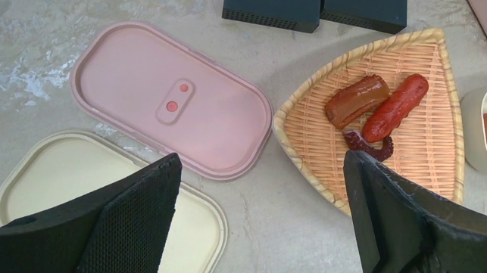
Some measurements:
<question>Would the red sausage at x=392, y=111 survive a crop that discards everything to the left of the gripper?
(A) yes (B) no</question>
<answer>A</answer>
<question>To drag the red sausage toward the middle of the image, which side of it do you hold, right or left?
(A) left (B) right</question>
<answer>A</answer>
